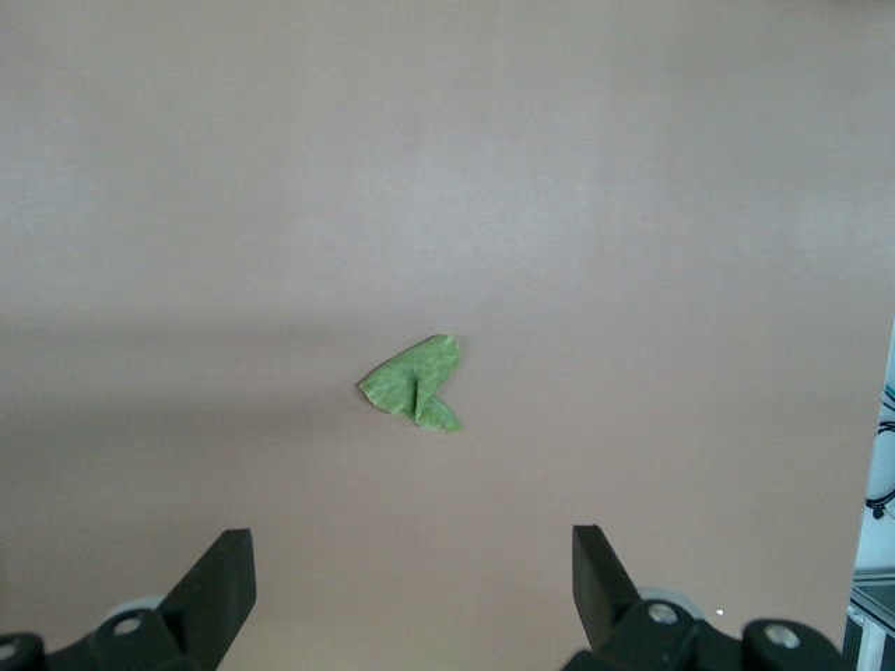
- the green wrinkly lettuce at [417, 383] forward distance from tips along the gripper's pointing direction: 44 centimeters
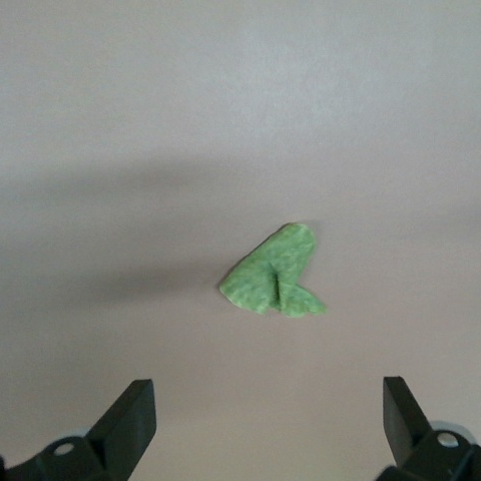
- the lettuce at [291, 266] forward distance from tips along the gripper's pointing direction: 26 centimeters
